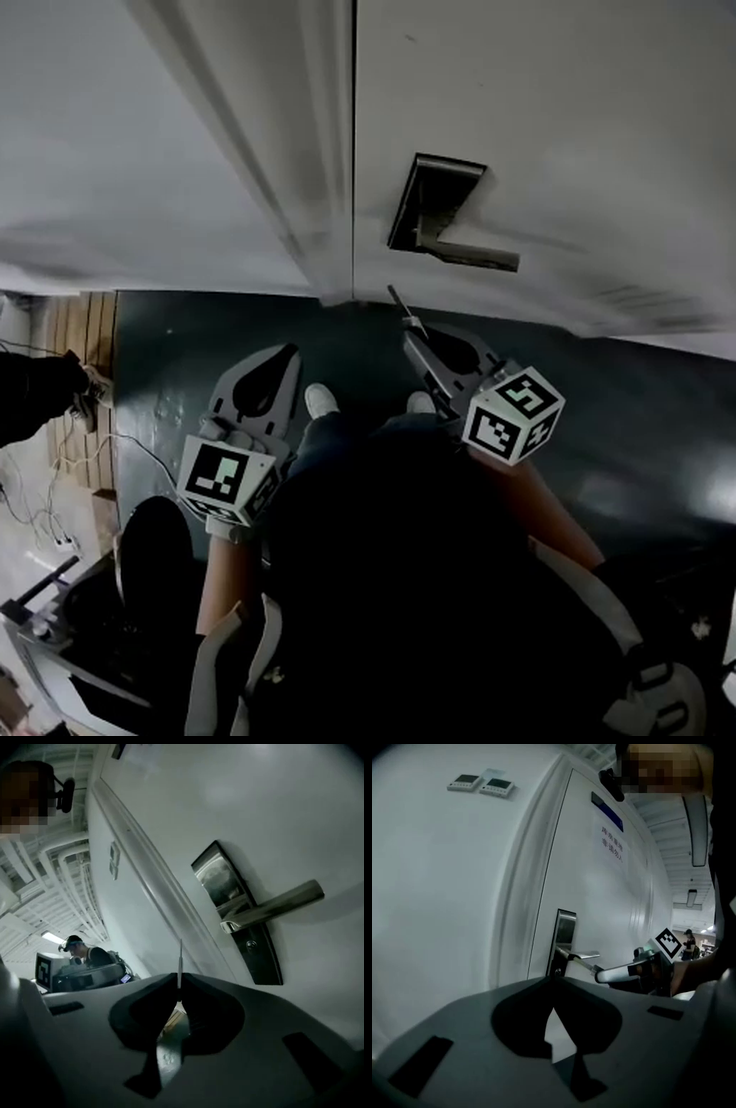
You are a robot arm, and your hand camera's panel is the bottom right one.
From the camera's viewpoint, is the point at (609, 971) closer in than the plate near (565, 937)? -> Yes
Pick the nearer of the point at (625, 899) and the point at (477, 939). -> The point at (477, 939)
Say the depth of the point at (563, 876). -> 314 millimeters
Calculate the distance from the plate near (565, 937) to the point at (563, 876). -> 191 millimeters
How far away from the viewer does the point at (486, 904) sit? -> 215 millimeters
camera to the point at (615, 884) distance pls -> 457 millimeters
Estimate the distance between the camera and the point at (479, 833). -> 180 millimeters
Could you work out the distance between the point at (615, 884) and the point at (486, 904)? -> 528 millimeters
